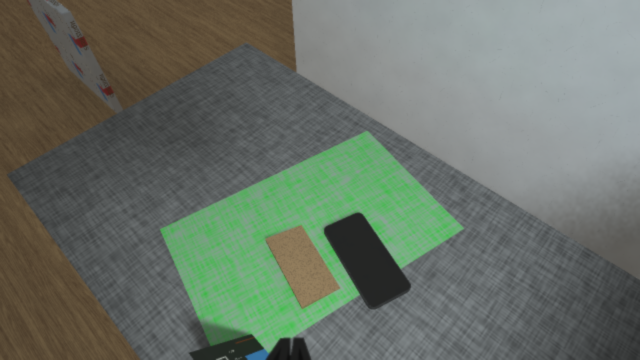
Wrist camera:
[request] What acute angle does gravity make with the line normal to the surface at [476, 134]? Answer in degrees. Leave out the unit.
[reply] 90
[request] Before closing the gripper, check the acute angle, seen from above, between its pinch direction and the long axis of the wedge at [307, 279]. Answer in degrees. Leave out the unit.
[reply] 61
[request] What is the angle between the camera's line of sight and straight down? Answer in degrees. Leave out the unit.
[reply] 38
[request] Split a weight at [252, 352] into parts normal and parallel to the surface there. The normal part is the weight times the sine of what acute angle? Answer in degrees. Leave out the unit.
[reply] 35
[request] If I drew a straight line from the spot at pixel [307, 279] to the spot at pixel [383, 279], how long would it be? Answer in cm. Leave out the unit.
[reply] 11.5
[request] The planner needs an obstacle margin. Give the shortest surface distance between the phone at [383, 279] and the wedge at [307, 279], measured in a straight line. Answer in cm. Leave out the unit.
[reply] 2.1
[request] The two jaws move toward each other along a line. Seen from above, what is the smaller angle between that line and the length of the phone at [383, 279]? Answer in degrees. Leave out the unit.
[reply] 63
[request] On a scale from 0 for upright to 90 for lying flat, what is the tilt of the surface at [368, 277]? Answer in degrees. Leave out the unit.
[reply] 90
